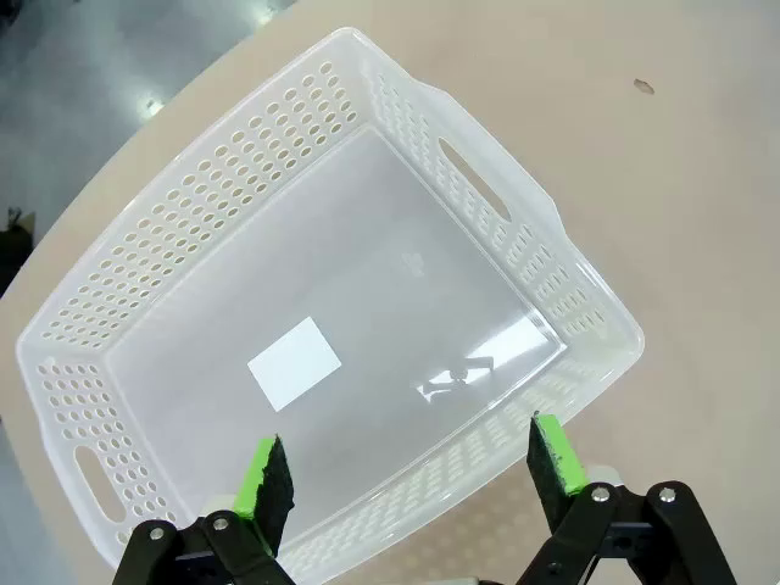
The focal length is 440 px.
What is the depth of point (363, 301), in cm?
25.1
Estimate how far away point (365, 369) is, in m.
0.246
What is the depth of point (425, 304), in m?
0.246
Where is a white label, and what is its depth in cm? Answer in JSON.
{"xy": [294, 363], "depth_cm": 25.3}
